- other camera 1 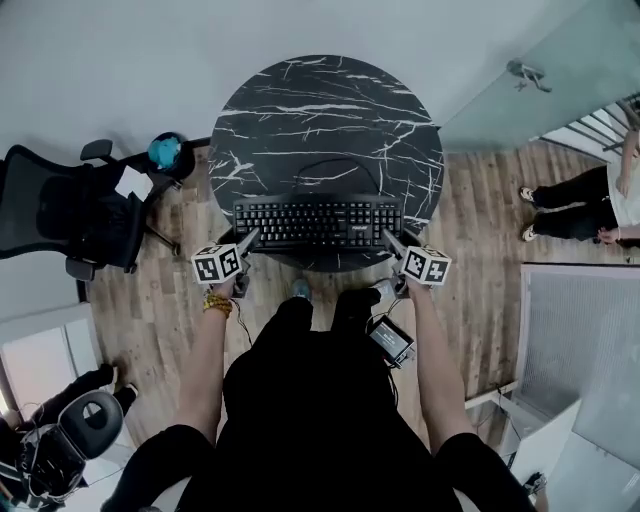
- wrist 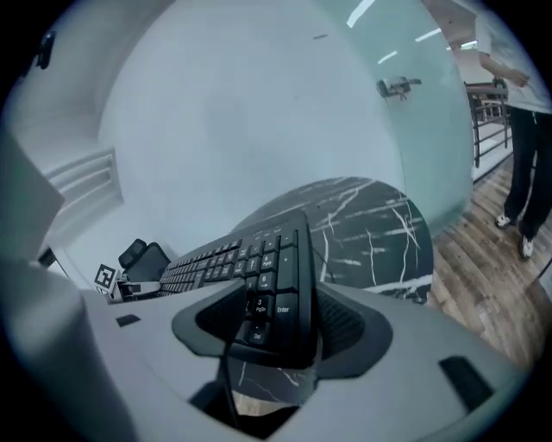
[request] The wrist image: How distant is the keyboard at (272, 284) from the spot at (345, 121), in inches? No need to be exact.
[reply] 30 inches
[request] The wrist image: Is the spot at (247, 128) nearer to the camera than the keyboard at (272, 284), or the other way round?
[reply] The keyboard at (272, 284)
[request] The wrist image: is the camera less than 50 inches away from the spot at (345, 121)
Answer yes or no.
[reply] Yes
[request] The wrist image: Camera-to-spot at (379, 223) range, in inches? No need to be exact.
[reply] 10 inches
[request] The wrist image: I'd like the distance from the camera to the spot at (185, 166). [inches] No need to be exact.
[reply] 29 inches
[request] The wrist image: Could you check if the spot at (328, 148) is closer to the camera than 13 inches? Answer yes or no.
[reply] No
